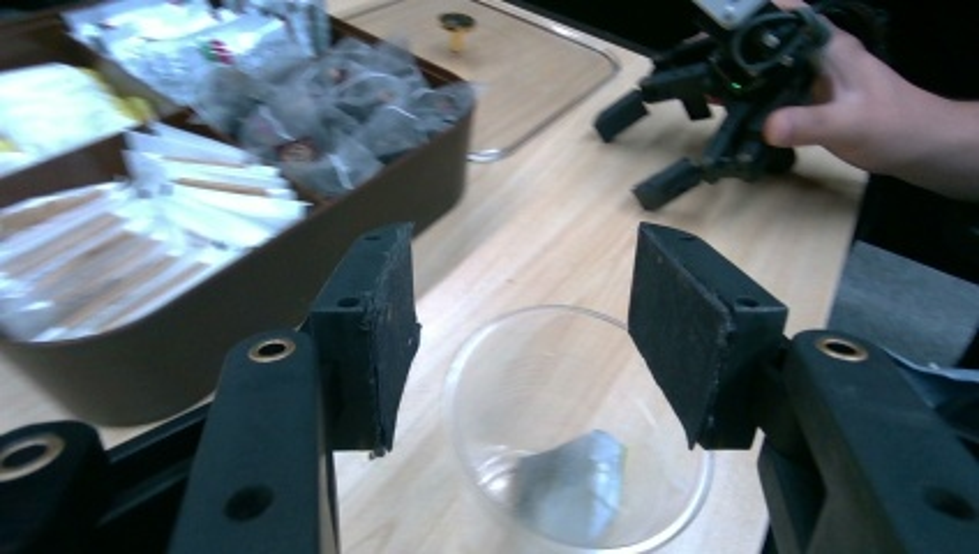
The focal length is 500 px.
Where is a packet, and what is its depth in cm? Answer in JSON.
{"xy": [566, 485], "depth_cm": 21.0}
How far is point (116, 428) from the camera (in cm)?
20.5
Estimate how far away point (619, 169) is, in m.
0.376
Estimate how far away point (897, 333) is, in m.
1.124
